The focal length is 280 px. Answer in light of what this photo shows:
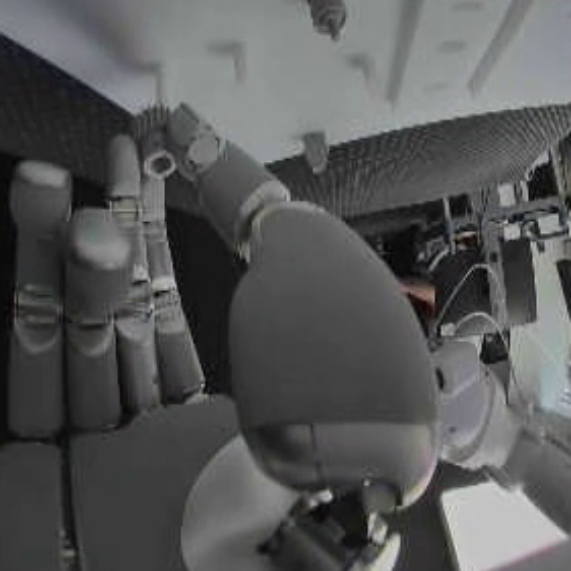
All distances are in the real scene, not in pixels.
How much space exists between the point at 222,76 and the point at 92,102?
77mm

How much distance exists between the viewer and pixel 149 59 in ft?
0.32

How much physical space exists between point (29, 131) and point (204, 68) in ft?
0.40

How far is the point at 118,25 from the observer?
2.91 inches

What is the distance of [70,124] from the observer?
122 millimetres

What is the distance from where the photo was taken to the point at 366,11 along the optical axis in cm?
10.0

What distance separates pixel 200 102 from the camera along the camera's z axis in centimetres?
14.3

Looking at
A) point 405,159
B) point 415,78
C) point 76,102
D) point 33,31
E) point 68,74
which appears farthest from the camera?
point 405,159

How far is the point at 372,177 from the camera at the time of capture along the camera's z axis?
0.39 m

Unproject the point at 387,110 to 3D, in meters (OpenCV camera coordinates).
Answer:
(0.085, -0.105, 0.196)

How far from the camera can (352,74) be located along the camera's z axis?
0.15m

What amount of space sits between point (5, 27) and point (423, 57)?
0.665 ft

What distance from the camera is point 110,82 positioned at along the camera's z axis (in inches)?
4.03

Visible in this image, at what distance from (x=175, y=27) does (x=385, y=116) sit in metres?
0.17

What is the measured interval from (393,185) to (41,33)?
1.613 ft

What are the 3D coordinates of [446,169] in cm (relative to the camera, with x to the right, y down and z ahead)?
(26.3, -13.4, 39.7)

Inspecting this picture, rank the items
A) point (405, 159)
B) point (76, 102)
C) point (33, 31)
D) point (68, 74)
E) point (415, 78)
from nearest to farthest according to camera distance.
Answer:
point (33, 31), point (68, 74), point (76, 102), point (415, 78), point (405, 159)

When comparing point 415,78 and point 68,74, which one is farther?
point 415,78

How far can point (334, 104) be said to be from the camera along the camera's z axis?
0.583ft

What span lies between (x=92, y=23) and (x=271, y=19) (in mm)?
76

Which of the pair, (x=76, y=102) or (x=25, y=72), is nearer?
(x=25, y=72)

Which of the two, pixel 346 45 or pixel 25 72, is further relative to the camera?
pixel 346 45

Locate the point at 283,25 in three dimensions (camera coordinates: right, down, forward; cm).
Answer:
(0.5, -9.1, 10.1)
